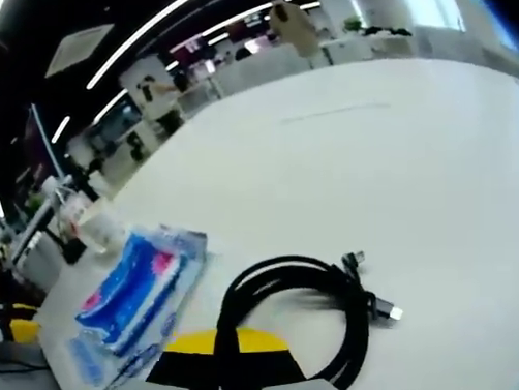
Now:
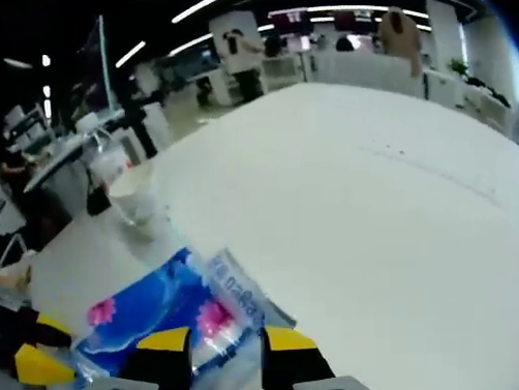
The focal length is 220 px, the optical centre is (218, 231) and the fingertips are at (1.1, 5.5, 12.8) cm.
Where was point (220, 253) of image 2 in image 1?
[159, 225]
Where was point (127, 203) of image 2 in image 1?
[92, 225]
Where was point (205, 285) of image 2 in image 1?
[149, 242]
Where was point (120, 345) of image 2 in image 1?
[103, 303]
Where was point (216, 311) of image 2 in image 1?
[161, 258]
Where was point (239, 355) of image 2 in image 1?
[182, 275]
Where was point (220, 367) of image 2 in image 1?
[173, 288]
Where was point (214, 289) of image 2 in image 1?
[157, 246]
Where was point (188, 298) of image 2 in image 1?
[140, 253]
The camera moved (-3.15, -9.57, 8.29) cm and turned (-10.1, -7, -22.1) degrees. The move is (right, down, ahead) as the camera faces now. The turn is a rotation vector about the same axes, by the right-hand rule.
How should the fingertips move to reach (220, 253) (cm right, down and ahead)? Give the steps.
Same point in image 1: (159, 225)
Lens distortion: small
Without the rotation = (159, 225) rotated by (10.1, 7, 22.1) degrees = (199, 170)
Parallax in y = 170 - 253 = -83 px
Pixels from centre = 170 - 231 = -61 px
Depth = (focal length * move down - pixels from centre * move ahead) / parallax = (220 * (-9.57) - (-61) * 8.29) / (-83) = (-2105.4 - (-505.69)) / (-83) = -1599.71 / (-83) = 19.3 cm
Right of the camera = (x - centre x) * depth / focal length = (220 - 218) * 19.3 / 220 = 0.2 cm
Down from the camera = (y - centre y) * depth / focal length = (253 - 231) * 19.3 / 220 = 1.9 cm
From the fingertips = (right, down, depth) - fingertips = (0.2, 1.9, 19.3) - (1.1, 5.5, 12.8) = (-0.9, -3.6, 6.5) cm
Would the fingertips close on that exact spot? no
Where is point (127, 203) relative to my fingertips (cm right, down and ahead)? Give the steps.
Same point in image 1: (92, 225)
Lens distortion: too large to triangulate
Depth by eye: about 22.1 cm
Right of the camera: about -9.8 cm
Down from the camera: about -3.0 cm
From the fingertips = (right, down, depth) - fingertips = (-9.8, -3.0, 22.1) - (1.1, 5.5, 12.8) = (-10.9, -8.5, 9.3) cm
Would the fingertips close on that exact spot? no
